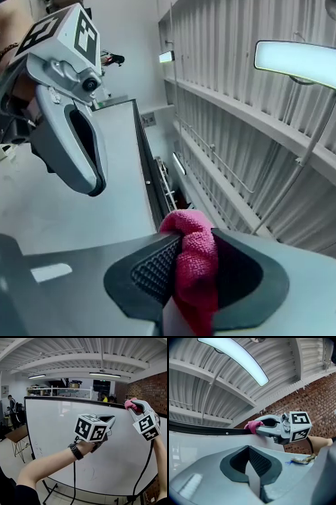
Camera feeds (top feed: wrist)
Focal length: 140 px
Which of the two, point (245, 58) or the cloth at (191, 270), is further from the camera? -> point (245, 58)
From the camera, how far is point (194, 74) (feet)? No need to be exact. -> 8
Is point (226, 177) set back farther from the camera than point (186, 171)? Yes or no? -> no
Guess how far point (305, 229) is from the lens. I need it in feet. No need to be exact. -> 3
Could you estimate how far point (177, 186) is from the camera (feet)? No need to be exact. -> 15
